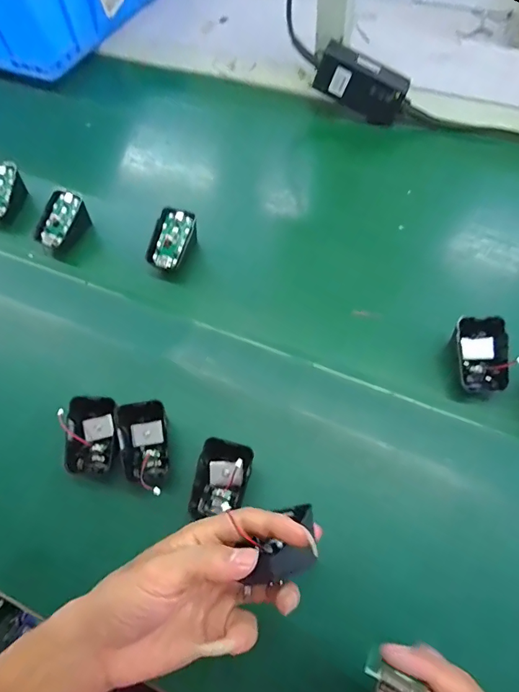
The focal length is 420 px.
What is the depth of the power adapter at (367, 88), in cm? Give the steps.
Opposite edges: (319, 63), (401, 107)
Real size: about 12.0 cm
Size in pixels = sqrt((401 - 319)^2 + (107 - 63)^2) = 93 px
Distance from the camera = focal length * real size / size in pixels = 420 * 12.0 / 93 = 54.2 cm
